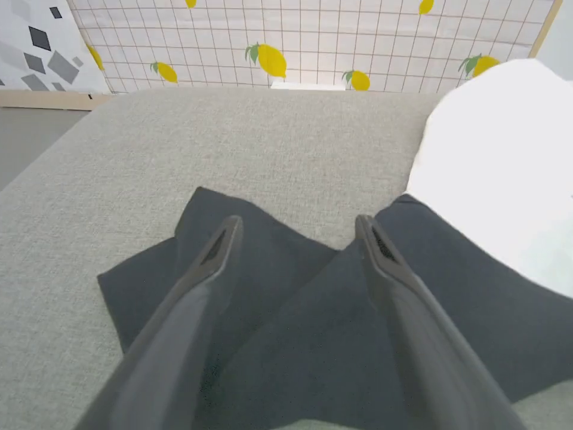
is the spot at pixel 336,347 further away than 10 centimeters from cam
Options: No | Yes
Yes
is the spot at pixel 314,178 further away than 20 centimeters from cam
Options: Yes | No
Yes
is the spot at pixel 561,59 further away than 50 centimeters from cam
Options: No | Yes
Yes
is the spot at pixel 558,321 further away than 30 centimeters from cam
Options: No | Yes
No
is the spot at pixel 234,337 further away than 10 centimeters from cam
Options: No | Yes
Yes
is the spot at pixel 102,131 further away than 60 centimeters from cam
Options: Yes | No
No
